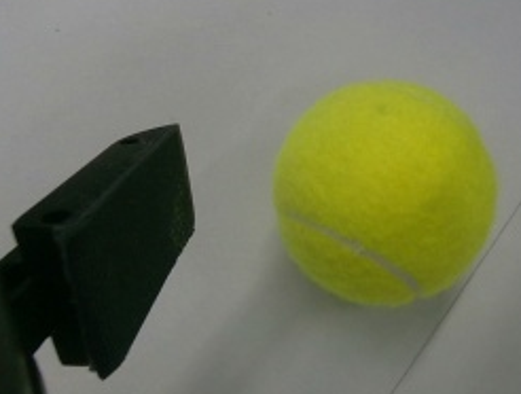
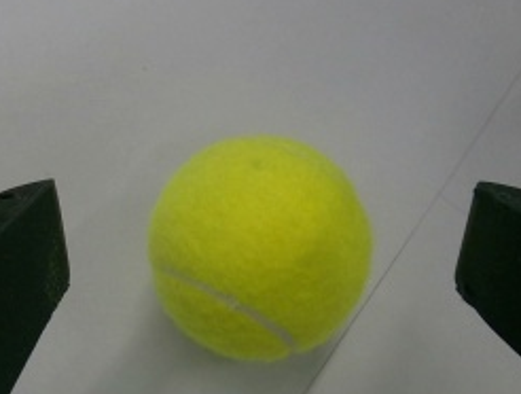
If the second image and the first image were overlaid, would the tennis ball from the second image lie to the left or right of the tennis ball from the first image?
Left

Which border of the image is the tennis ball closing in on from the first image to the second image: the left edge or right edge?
Left edge

